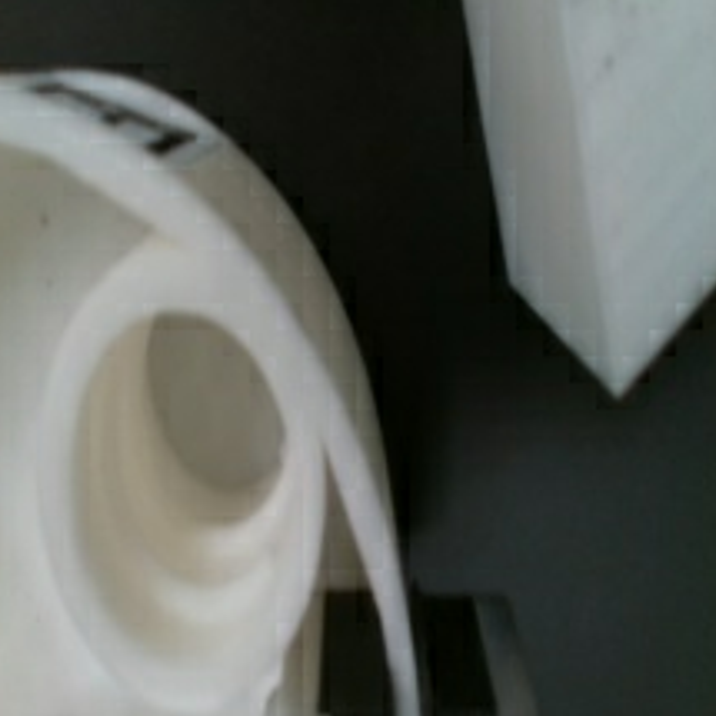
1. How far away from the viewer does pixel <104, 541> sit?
approximately 72 mm
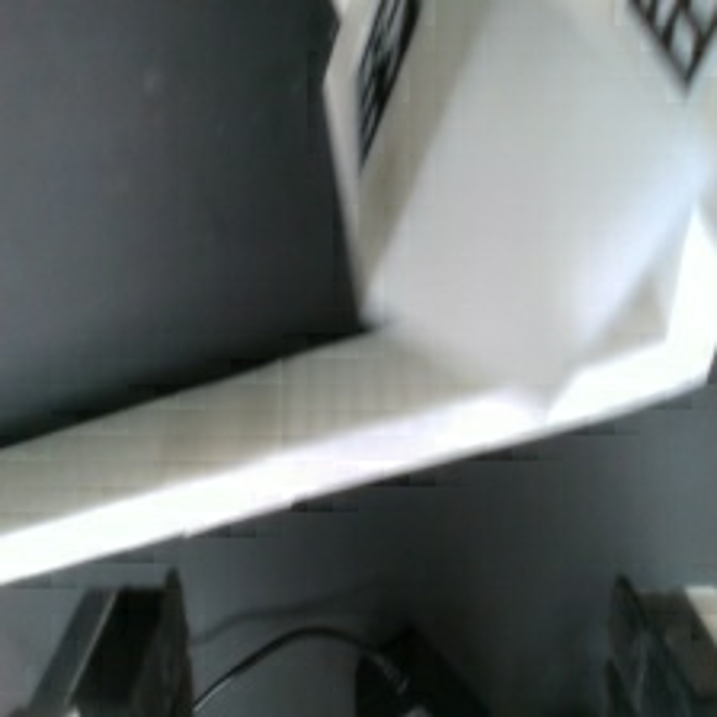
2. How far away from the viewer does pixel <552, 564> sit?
approximately 312 mm
